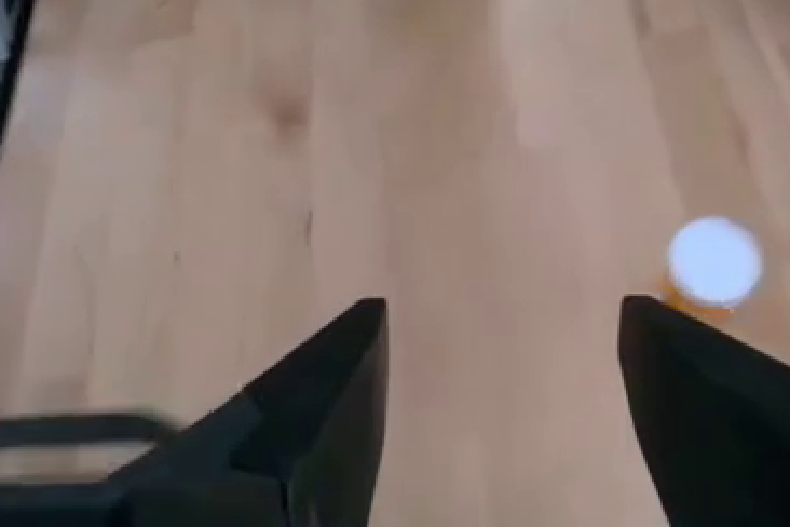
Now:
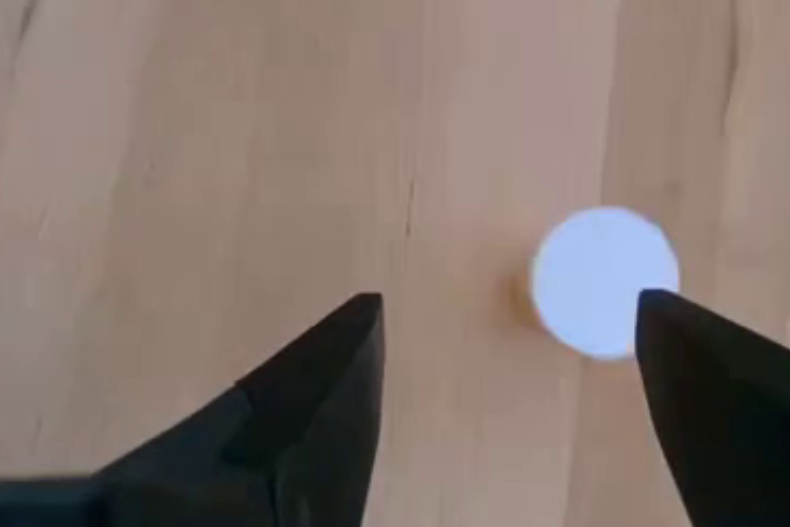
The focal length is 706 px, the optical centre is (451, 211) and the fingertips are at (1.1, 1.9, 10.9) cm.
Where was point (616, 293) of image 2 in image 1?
[730, 267]
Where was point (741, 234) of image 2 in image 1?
[789, 235]
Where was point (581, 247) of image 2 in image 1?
[698, 245]
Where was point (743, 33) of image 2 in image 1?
[742, 122]
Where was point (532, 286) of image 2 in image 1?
[675, 274]
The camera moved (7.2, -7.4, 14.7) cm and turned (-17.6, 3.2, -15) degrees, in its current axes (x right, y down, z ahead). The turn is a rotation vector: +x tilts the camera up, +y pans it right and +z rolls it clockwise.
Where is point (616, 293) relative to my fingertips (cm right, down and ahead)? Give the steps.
In image 1: (730, 267)
Lens distortion: small
Corrected for the turn = (730, 267) rotated by (17.6, -3.2, 15) degrees = (692, 116)
Parallax in y = 116 − 293 = -177 px
Pixels from centre = 116 − 211 = -95 px
Depth = (focal length × move down − pixels from centre × move ahead) / parallax = (706 × (-7.4) − (-95) × 14.7) / (-177) = (-5224.4 − (-1396.5)) / (-177) = -3827.9 / (-177) = 21.6 cm
Right of the camera = (x − centre x) × depth / focal length = (616 − 451) × 21.6 / 706 = 5.0 cm
Down from the camera = (y − centre y) × depth / focal length = (293 − 211) × 21.6 / 706 = 2.5 cm
Offset = (right, down, depth) − fingertips = (5.0, 2.5, 21.6) − (1.1, 1.9, 10.9) = (3.9, 0.6, 10.7) cm
Between the fingers? no
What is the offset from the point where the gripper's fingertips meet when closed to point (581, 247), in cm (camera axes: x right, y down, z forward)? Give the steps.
In image 1: (698, 245)
Lens distortion: small
Corrected for the turn = (698, 245) rotated by (17.6, -3.2, 15) degrees = (670, 87)
Parallax in y = 87 − 247 = -160 px
Pixels from centre = 87 − 211 = -124 px
Depth = (focal length × move down − pixels from centre × move ahead) / parallax = (706 × (-7.4) − (-124) × 14.7) / (-160) = (-5224.4 − (-1822.8)) / (-160) = -3401.6 / (-160) = 21.3 cm
Right of the camera = (x − centre x) × depth / focal length = (581 − 451) × 21.3 / 706 = 3.9 cm
Down from the camera = (y − centre y) × depth / focal length = (247 − 211) × 21.3 / 706 = 1.1 cm
Offset = (right, down, depth) − fingertips = (3.9, 1.1, 21.3) − (1.1, 1.9, 10.9) = (2.8, -0.8, 10.4) cm
Between the fingers? no
